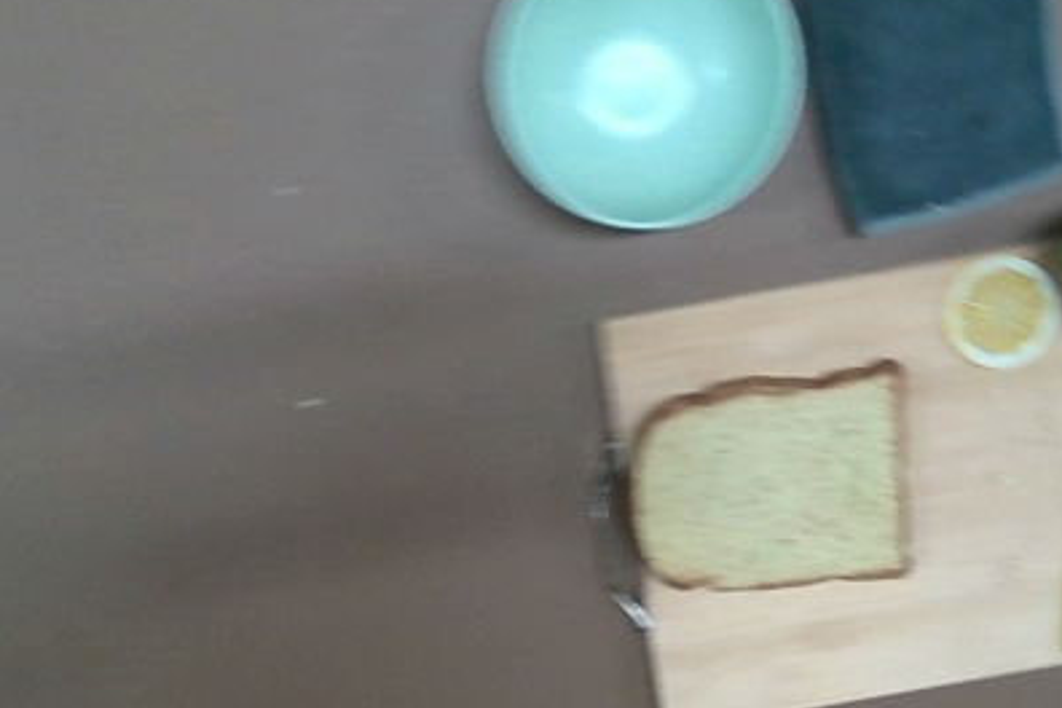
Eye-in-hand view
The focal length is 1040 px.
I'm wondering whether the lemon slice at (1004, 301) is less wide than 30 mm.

Nope

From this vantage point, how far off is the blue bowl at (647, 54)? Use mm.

It's roughly 496 mm from the lens.

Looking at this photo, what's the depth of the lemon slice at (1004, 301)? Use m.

Depth: 0.531 m.

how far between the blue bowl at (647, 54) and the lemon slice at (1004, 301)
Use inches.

approx 8.7 in

